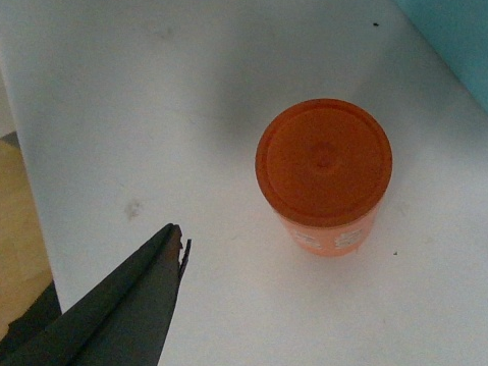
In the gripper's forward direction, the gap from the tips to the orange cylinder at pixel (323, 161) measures 1.4 inches.
